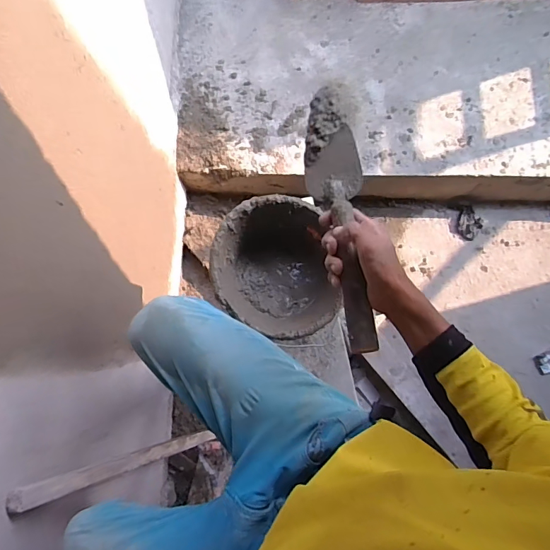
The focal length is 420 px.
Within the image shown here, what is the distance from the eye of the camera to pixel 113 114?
44.00 inches

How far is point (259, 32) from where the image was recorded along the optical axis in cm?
181.6

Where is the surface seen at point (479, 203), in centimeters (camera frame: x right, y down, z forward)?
(87.9, -30.5, 181.2)

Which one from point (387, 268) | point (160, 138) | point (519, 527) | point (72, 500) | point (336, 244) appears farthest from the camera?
point (160, 138)

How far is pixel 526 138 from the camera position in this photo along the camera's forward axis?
1732 mm

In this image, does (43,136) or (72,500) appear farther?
(72,500)

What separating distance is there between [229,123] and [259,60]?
0.311 meters

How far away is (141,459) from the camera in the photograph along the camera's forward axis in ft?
3.476

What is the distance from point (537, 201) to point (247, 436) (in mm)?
1783

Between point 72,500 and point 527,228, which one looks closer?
point 72,500

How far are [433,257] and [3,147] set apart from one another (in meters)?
1.624

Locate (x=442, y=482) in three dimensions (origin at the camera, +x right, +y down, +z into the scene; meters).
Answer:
(0.116, 0.143, 0.292)

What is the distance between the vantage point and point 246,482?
586 mm

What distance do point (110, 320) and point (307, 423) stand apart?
748 millimetres

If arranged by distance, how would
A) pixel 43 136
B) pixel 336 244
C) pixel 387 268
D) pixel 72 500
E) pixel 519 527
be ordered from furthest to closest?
pixel 72 500
pixel 43 136
pixel 336 244
pixel 387 268
pixel 519 527

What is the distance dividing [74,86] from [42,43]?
13.6 cm

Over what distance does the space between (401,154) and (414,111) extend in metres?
0.205

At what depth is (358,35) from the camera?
180.8cm

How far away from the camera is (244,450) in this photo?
1.953 feet

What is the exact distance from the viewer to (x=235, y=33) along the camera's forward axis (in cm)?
181.8

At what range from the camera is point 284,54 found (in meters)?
1.802

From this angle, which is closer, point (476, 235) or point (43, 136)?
point (43, 136)

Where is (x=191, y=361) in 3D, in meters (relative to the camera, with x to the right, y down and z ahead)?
(-0.121, 0.125, 0.608)
